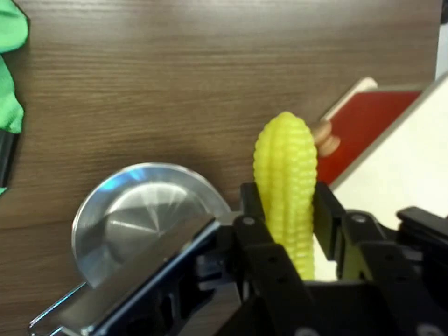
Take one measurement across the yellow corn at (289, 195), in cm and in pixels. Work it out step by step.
Real size ≈ 2.5 cm
Endpoints: (259, 194), (312, 196)
Size in the image = √((312 - 259)² + (196 - 194)²) = 53 px
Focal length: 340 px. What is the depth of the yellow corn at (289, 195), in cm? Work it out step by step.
Distance from the camera = focal length × real size / size in the image = 340 × 2.5 / 53 = 16.0 cm
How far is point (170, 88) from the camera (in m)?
0.301
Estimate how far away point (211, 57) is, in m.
0.299
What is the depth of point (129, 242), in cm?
32.8
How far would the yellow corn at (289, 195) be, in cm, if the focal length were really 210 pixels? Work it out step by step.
Distance from the camera = focal length × real size / size in the image = 210 × 2.5 / 53 = 9.9 cm
